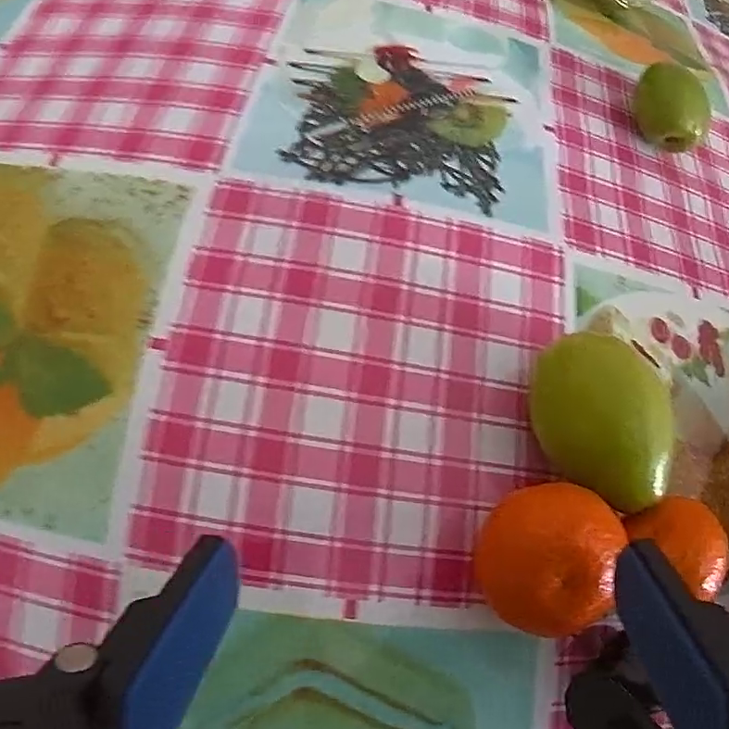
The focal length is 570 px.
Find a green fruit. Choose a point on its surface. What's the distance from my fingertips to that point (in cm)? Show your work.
Where the fingertips would meet: at (422, 534), depth: about 13.1 cm
Green fruit: at (600, 405), depth: about 14.4 cm
Forward = object depth - fingertip depth = 14.4 - 13.1 = 1.3 cm
Right of the fingertips: about 4.7 cm
Down from the fingertips: about -3.0 cm
Total distance = sqrt(forward^2 + right^2 + down^2) = sqrt(1.3^2 + 4.7^2 + (-3.0)^2) = 5.7 cm
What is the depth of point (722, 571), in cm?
14.1
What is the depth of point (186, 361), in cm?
15.0
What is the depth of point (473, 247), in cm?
18.6
